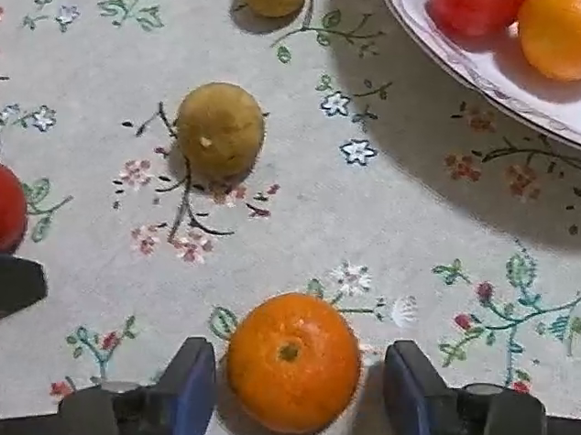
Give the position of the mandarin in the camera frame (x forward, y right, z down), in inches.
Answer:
(5.5, 0.0, 1.4)
